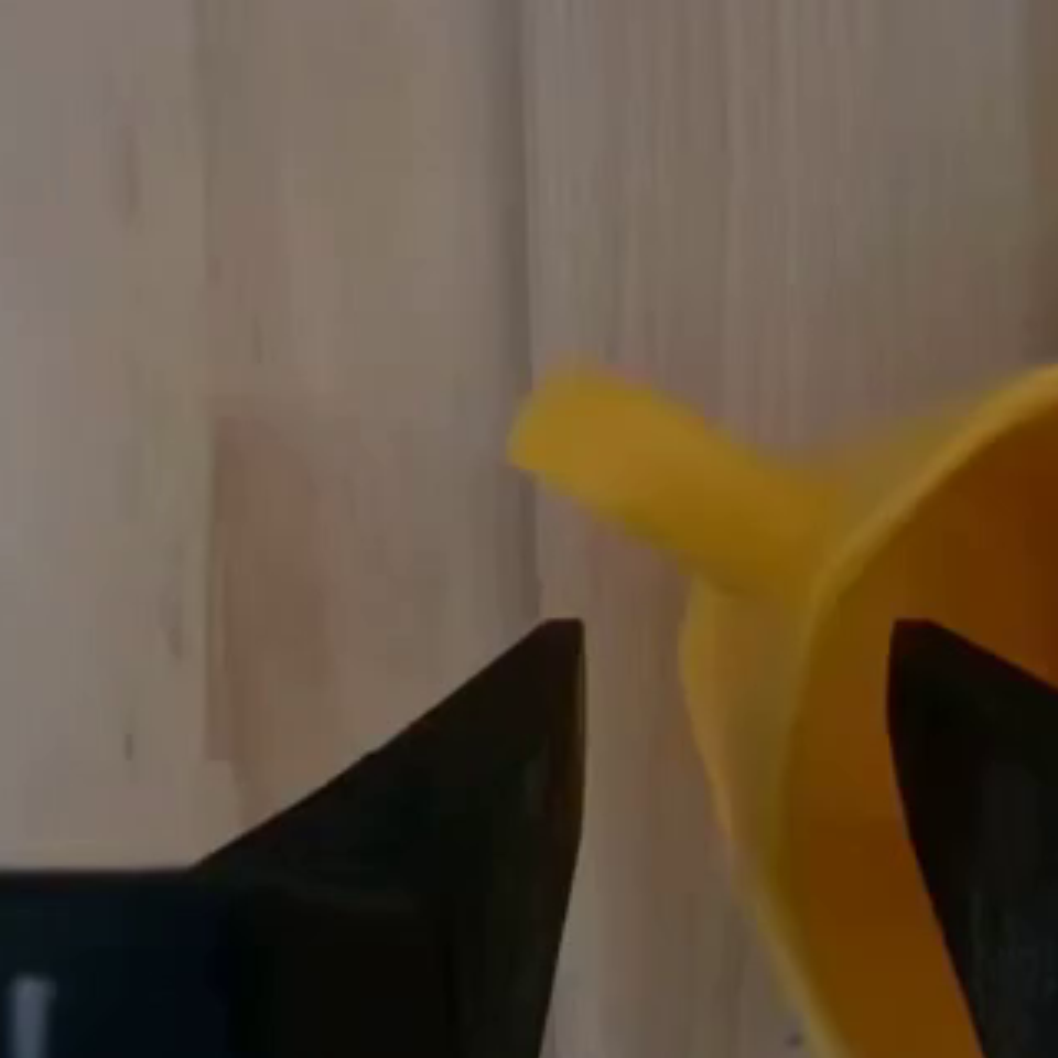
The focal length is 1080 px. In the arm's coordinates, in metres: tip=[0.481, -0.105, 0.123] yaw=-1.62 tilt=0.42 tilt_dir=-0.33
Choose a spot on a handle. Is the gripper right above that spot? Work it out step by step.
Handle: at (636, 484)
Spot straight below the gripper: (660, 625)
Offset right in the image ~ -0.012 m
Offset up in the image ~ 0.019 m
Image right, in the arm's axes = (cos(yaw), sin(yaw)) = (cos(-1.62), sin(-1.62)) = (-0.049, -0.999)
Image up, in the arm's axes = (-sin(yaw), cos(yaw)) = (0.999, -0.049)
Move = offset right * image right + offset up * image up = -0.012 * (-0.049, -0.999) + 0.019 * (0.999, -0.049) = (0.020, 0.011) m
New position = tip + move = (0.481, -0.105) + (0.020, 0.011) = (0.501, -0.094) m
Distance to move = sqrt(0.020**2 + 0.011**2) = 0.023 m
Lined up (within 0.02 m)? 0.023 >= 0.02, so no
